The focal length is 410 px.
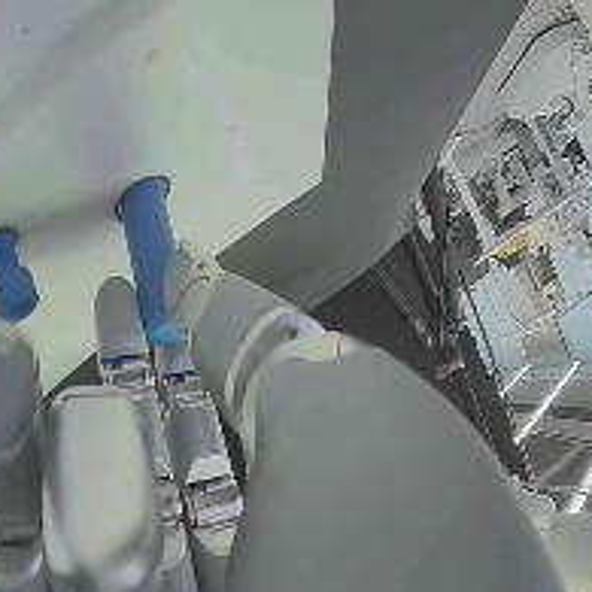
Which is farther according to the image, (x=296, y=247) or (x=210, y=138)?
(x=296, y=247)

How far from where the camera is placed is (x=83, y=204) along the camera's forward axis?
12.7 cm

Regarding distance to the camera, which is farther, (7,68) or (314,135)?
(314,135)

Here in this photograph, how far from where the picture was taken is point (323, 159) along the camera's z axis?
0.235 metres

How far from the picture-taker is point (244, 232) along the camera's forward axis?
0.248 meters

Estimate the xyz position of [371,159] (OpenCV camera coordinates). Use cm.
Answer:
(5.2, -7.7, 28.1)

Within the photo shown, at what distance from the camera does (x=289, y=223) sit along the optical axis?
0.953 feet

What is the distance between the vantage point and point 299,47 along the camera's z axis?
0.141 meters

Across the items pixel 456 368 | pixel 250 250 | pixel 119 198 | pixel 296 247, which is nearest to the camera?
pixel 119 198

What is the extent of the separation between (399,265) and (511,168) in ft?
10.406

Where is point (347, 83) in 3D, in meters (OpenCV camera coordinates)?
(0.023, -0.078, 0.182)

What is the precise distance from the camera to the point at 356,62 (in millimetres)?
172

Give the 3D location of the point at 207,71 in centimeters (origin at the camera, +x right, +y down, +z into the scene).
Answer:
(-2.6, -5.7, 12.2)

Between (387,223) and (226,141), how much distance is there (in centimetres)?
35.6

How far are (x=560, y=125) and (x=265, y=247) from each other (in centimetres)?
351.1

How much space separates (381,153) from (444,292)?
0.443m

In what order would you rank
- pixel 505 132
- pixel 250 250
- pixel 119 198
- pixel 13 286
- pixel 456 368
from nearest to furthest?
1. pixel 13 286
2. pixel 119 198
3. pixel 250 250
4. pixel 456 368
5. pixel 505 132

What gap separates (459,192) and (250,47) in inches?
125.41

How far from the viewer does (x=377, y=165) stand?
300 millimetres

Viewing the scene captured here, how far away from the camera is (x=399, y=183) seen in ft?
1.223

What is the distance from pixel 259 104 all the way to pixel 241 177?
0.133 feet

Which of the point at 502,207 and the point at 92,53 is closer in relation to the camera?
the point at 92,53

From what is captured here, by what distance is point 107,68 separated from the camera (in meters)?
0.095
